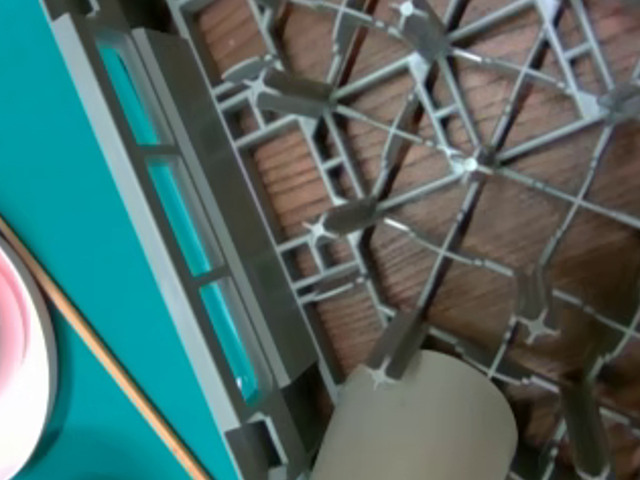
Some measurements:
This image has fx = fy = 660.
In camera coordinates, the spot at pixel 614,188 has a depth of 277 mm.
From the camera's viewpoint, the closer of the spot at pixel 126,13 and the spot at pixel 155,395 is the spot at pixel 126,13.
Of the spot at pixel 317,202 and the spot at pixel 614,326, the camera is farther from the spot at pixel 317,202.
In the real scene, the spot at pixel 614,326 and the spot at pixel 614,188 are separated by 57 mm, point to point.
